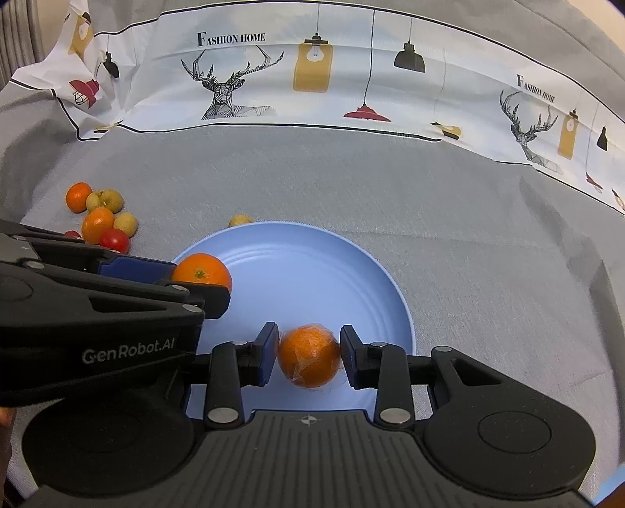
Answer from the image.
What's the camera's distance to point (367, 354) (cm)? 10.2 cm.
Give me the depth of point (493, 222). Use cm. 31.5 cm.
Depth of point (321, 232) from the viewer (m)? 0.251 m.
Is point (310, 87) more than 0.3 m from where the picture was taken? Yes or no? Yes.
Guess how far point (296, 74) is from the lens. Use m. 0.437 m.
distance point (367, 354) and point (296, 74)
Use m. 0.495 m.
